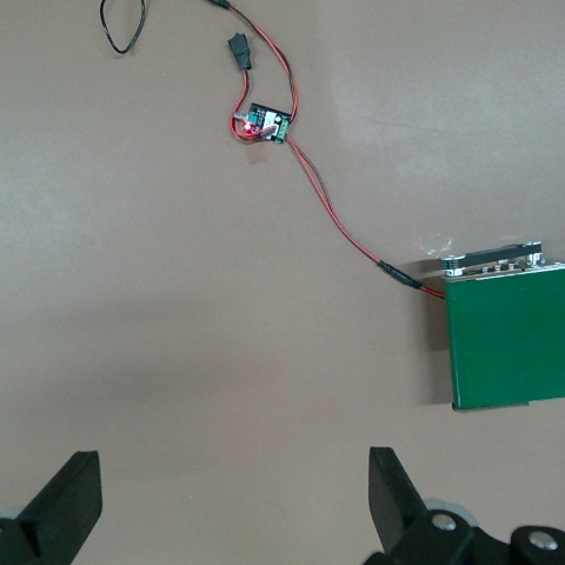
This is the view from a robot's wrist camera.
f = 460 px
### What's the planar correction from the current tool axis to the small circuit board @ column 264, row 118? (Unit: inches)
right 0.3 inches, up 8.9 inches

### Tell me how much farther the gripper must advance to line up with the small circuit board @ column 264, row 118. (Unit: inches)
approx. 15.3 inches

